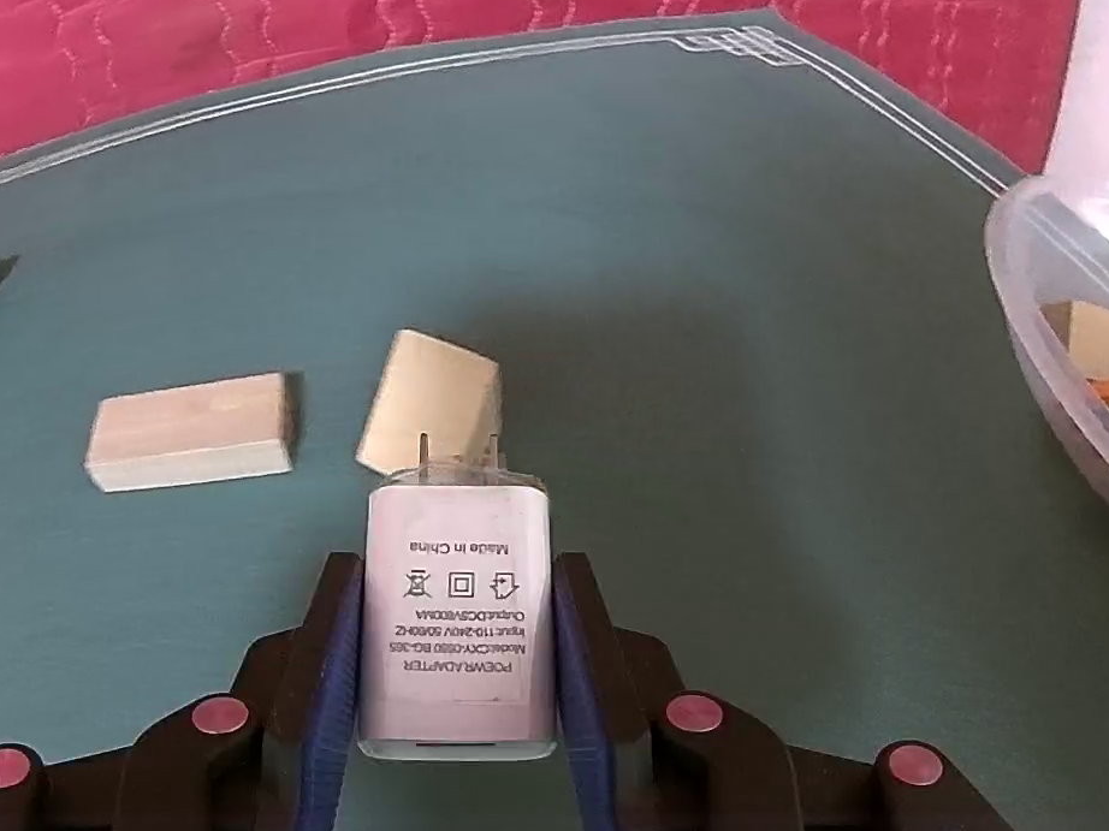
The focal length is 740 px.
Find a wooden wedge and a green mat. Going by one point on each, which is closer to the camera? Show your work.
Wooden wedge: pixel (431, 396), depth: about 19.0 cm
Green mat: pixel (701, 257), depth: about 26.3 cm
Compare the depths: 19.0 < 26.3
Closer: wooden wedge
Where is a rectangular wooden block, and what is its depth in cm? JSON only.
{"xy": [193, 432], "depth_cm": 19.8}
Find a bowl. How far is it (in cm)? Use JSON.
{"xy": [1026, 282], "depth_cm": 18.8}
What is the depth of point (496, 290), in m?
0.256
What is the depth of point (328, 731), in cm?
8.5
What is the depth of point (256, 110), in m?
0.390
